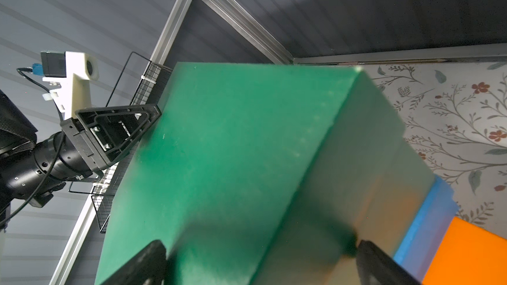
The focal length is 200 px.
Query: Is the orange box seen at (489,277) rightward of where the gripper currently is?
1. No 2. Yes
Result: 2
Query: Determine the axial distance between the fingertips and the orange box.
1. 42mm 2. 18mm 3. 27mm 4. 11mm
Result: 1
